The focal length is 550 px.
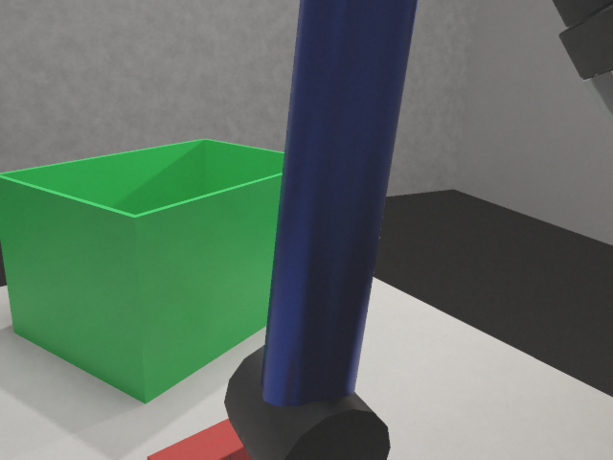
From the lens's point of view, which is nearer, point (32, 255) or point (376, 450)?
point (376, 450)

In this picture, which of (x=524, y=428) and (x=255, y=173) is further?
(x=255, y=173)

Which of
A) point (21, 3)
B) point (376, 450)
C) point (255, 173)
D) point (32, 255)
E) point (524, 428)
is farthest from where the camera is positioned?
point (21, 3)

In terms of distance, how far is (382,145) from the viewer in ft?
1.00

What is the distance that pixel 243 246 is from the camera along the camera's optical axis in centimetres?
70.6

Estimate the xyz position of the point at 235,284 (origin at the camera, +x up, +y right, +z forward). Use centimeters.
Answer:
(-7.0, -9.2, 70.8)

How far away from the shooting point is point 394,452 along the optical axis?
0.56m

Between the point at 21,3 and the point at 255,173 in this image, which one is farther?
the point at 21,3

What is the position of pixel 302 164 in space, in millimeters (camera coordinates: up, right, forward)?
(37, -2, 307)

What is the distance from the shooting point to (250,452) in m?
0.37

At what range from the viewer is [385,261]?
8.837ft

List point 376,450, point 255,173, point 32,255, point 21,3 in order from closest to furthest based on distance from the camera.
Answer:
point 376,450 < point 32,255 < point 255,173 < point 21,3

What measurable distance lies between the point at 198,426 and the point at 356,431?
0.29 meters

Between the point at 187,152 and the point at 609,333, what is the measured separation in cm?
187.3

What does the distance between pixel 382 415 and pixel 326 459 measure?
0.954 feet

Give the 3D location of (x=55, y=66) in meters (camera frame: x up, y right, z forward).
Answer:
(0.780, -1.201, 2.613)

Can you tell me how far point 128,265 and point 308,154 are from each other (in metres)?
0.33

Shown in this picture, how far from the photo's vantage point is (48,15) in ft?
8.32

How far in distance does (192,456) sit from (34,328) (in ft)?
1.13

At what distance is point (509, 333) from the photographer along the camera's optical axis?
6.755 ft

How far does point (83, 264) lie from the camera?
0.61m

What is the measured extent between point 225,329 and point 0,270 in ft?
6.80

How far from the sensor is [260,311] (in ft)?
2.53
